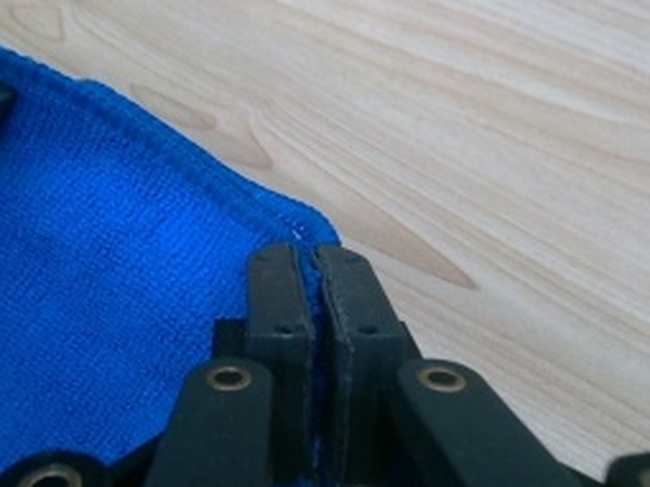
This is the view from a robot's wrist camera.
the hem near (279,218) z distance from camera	10.1 centimeters
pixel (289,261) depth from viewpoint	9.3 centimeters
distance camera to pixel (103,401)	10.9 centimeters
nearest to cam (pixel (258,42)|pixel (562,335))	pixel (562,335)
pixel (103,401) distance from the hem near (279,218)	5.3 centimeters
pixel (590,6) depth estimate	22.1 centimeters
